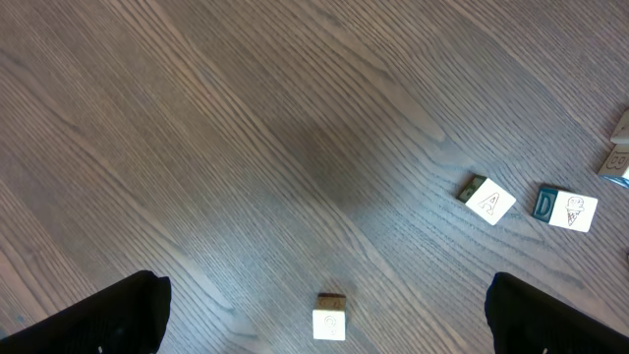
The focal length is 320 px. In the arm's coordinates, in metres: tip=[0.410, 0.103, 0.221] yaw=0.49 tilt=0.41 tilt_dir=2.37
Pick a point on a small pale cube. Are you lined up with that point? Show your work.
Small pale cube: at (328, 314)
Spot straight below the gripper: (343, 197)
Gap right in the image ~ -0.010 m
Gap up in the image ~ -0.109 m
Image right, in the arm's axes = (cos(yaw), sin(yaw)) = (cos(0.49), sin(0.49)) = (0.882, 0.471)
Image up, in the arm's axes = (-sin(yaw), cos(yaw)) = (-0.471, 0.882)
Move = gap right * image right + gap up * image up = -0.010 * (0.882, 0.471) + (-0.109) * (-0.471, 0.882) = (0.043, -0.101) m
Target = tip + move = (0.410, 0.103) + (0.043, -0.101) = (0.453, 0.002) m
Distance to move = sqrt(0.043**2 + (-0.101)**2) = 0.110 m
Lined up (within 0.02 m)? 0.110 >= 0.02, so no
